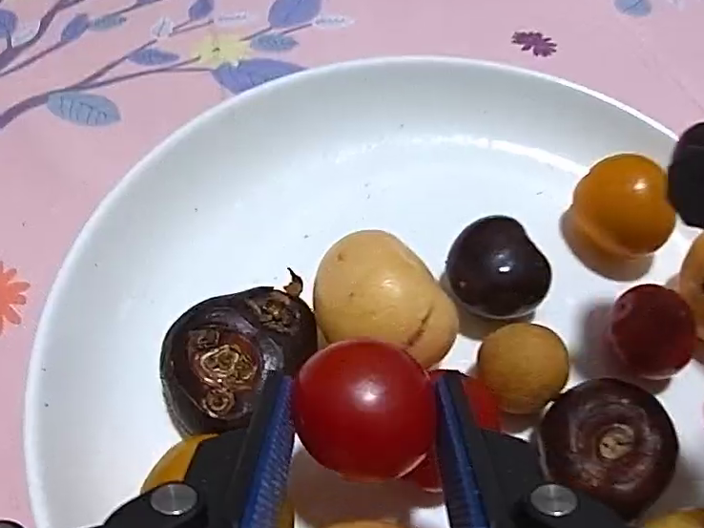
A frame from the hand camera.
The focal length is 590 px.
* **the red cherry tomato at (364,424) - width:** 0.027 meters.
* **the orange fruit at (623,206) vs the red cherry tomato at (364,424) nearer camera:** The red cherry tomato.
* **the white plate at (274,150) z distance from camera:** 0.210 meters.
